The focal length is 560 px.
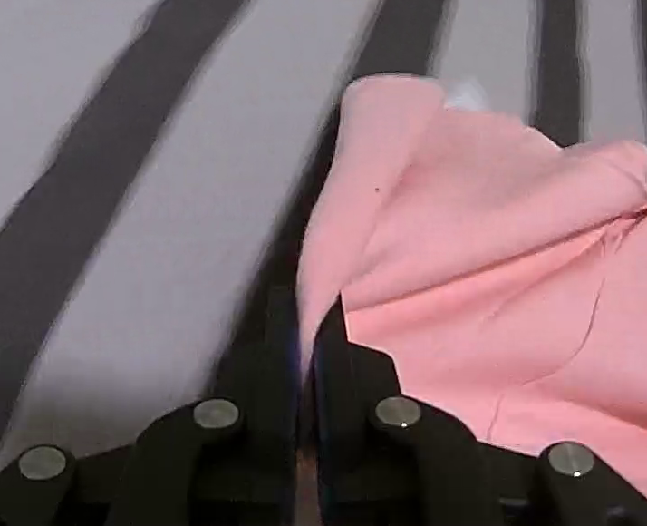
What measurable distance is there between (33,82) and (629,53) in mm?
362

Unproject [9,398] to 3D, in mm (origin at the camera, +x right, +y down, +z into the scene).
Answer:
(-109, 53, 171)

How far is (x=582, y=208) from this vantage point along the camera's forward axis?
0.579 feet

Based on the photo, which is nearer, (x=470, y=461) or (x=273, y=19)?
(x=470, y=461)

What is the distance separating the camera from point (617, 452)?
0.176m

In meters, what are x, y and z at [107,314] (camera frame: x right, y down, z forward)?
(-0.077, 0.021, 0.189)

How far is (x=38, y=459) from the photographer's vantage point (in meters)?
0.074

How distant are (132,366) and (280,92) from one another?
133mm

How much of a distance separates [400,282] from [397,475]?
8.4 cm

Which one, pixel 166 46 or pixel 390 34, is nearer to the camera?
pixel 166 46

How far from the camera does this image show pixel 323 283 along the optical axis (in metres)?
0.143

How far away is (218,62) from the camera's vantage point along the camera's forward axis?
0.765ft

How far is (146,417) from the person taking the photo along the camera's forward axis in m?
0.183

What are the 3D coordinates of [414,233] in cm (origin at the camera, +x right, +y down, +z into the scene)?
(2.7, -0.8, 16.4)

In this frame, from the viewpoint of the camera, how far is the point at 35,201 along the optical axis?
0.193m

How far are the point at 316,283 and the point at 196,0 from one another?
6.76 inches

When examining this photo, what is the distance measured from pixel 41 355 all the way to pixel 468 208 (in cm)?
15.5

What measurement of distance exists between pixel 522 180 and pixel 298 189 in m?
0.090

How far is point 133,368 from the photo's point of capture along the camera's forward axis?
0.186 metres

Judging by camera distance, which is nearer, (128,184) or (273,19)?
(128,184)

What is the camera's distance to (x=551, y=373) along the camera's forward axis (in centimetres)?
17.0

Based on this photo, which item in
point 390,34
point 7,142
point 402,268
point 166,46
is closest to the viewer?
point 402,268

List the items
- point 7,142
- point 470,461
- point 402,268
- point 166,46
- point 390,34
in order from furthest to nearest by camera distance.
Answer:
point 390,34 → point 166,46 → point 7,142 → point 402,268 → point 470,461
